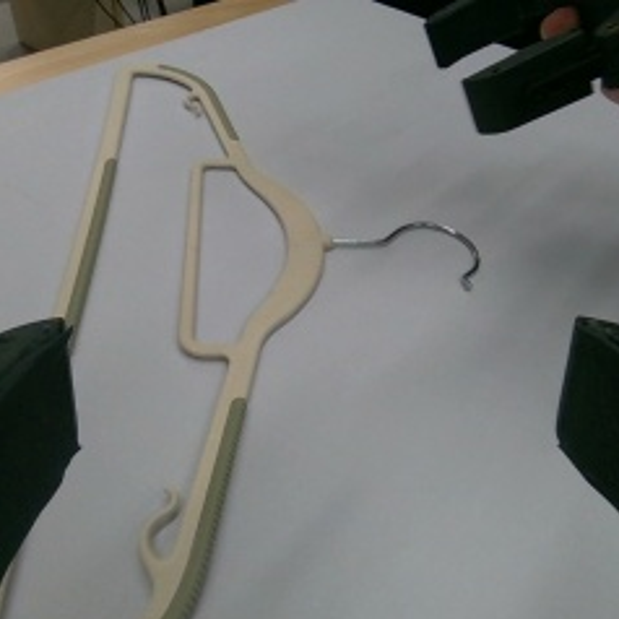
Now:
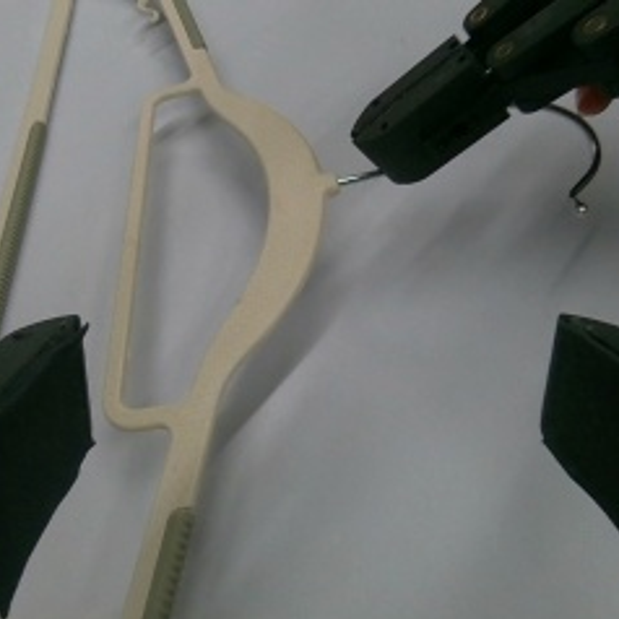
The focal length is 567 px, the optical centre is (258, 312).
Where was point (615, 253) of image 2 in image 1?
[542, 275]
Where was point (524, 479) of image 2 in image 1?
[464, 404]
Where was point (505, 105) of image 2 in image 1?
moved
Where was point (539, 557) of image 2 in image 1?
[471, 450]
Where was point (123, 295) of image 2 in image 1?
[183, 272]
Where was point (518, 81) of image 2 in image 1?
moved
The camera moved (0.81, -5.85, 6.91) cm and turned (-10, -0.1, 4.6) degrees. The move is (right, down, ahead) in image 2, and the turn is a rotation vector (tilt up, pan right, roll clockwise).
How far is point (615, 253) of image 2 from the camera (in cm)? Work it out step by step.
Match in image 1: (542, 275)
Lens distortion: small
Corrected for the turn = (542, 275) rotated by (10, 0.1, -4.6) degrees = (544, 150)
Shift in y = 150 − 253 = -103 px
Pixels from centre = 150 − 312 = -162 px
Depth = (focal length × move down − pixels from centre × move ahead) ÷ shift = (567 × (-5.85) − (-162) × 6.91) ÷ (-103) = (-3316.95 − (-1119.42)) ÷ (-103) = -2197.53 ÷ (-103) = 21.3 cm
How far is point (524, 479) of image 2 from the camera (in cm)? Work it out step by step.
Match in image 1: (464, 404)
Lens distortion: small
Corrected for the turn = (464, 404) rotated by (10, 0.1, -4.6) degrees = (466, 288)
Shift in y = 288 − 479 = -191 px
Pixels from centre = 288 − 312 = -24 px
Depth = (focal length × move down − pixels from centre × move ahead) ÷ shift = (567 × (-5.85) − (-24) × 6.91) ÷ (-191) = (-3316.95 − (-165.84)) ÷ (-191) = -3151.11 ÷ (-191) = 16.5 cm
